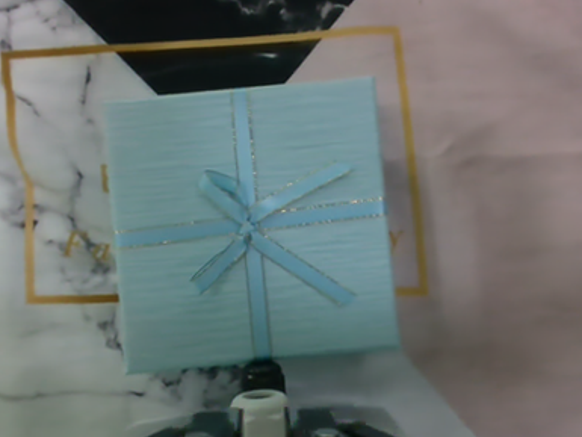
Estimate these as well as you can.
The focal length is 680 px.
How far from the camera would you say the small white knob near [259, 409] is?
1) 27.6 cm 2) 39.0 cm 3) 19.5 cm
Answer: 1) 27.6 cm
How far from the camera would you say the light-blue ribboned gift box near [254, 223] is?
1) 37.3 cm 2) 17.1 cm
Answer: 1) 37.3 cm
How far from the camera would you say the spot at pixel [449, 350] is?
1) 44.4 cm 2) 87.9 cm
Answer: 1) 44.4 cm
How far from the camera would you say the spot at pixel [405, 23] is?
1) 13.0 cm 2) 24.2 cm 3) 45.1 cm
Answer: 3) 45.1 cm
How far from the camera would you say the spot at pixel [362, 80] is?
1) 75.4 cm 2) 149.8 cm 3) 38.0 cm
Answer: 3) 38.0 cm
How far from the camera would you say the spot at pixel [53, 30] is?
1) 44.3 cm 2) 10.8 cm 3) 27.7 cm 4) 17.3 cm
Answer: 1) 44.3 cm
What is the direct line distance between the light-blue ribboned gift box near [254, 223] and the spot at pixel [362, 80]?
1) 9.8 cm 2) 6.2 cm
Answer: 1) 9.8 cm
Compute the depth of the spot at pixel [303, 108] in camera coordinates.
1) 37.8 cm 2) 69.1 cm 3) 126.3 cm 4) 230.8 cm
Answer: 1) 37.8 cm
